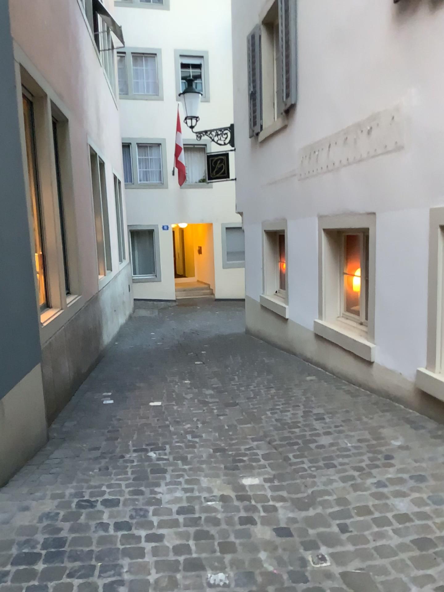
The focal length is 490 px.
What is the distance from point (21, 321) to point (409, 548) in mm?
2429

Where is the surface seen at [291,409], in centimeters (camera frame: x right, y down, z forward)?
(58, 99, 404)

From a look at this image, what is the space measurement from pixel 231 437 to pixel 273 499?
0.97m

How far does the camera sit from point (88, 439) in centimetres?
342

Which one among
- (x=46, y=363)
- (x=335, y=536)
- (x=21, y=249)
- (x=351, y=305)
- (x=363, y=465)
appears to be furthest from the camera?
(x=351, y=305)

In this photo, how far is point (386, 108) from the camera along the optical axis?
12.8 feet

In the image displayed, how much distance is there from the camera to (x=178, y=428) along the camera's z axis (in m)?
3.69

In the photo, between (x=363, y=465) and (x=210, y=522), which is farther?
(x=363, y=465)

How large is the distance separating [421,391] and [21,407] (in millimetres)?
2789

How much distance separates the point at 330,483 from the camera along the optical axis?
2.66m

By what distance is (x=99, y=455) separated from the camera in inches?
122

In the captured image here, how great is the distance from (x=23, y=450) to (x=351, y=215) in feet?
11.4

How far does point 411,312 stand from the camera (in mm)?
3742

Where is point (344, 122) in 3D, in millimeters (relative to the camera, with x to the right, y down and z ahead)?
(1159, -1566, 4602)

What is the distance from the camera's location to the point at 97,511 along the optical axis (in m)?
2.36

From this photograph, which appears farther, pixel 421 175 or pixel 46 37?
pixel 46 37

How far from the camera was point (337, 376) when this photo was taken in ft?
16.3

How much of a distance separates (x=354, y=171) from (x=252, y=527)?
342cm

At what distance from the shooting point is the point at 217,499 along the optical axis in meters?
2.50

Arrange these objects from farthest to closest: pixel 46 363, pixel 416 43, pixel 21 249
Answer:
pixel 46 363, pixel 416 43, pixel 21 249

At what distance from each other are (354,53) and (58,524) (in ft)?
14.0

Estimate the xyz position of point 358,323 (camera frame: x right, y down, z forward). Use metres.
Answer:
(1.32, 0.33, 4.71)

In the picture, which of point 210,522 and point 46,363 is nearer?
point 210,522
